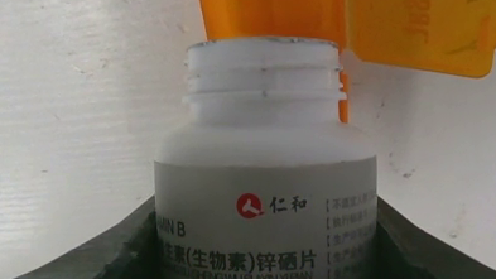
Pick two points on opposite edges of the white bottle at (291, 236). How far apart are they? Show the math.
Physical size ≈ 4.5 cm
Edge pixels: (159, 236), (372, 236)
Size in the image = 372 − 159 = 213 px
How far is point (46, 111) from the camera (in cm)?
17.7
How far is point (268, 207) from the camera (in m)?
0.092
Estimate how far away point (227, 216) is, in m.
0.093
